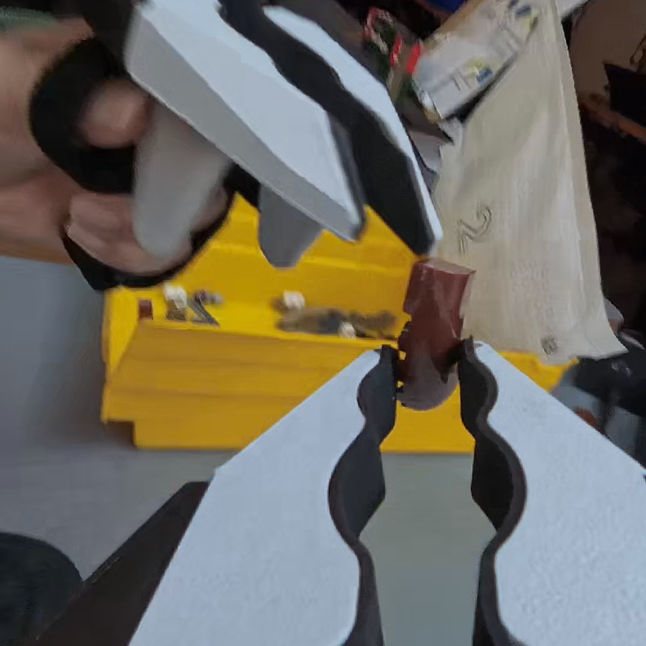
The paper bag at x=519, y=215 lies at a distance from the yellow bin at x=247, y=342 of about 21.4 centimeters.
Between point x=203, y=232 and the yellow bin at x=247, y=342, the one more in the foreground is point x=203, y=232.
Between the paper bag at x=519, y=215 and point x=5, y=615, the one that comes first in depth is point x=5, y=615.
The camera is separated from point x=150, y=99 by 17.8 centimeters.
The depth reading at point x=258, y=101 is 14.5 centimeters.
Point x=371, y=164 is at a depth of 15.4 centimeters.
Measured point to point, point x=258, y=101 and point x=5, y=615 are 25.6 centimeters apart.
